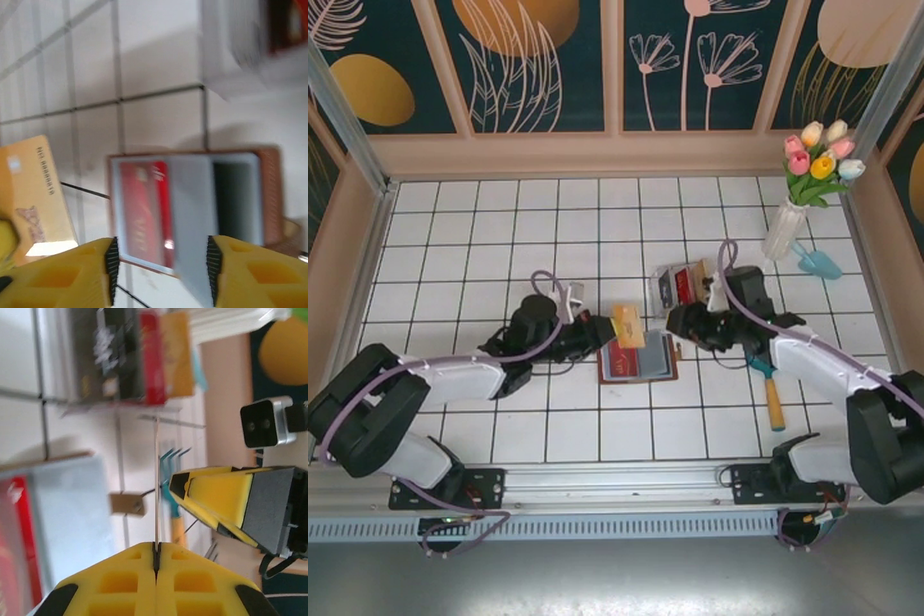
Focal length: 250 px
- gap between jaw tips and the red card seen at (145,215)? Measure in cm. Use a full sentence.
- The straight-line distance between the gripper tips and the red card seen at (145,215) is 11.9 centimeters.
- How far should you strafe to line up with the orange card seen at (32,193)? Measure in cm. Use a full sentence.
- The side-to-side move that centers the gripper on the orange card seen at (32,193) is 6.9 centimeters to the left.
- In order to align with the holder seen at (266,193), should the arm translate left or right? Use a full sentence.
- With respect to the fingers, the holder seen at (266,193) is located on the right.
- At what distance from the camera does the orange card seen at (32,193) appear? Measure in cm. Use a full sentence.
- The distance between the lens and the orange card seen at (32,193) is 13.5 centimeters.
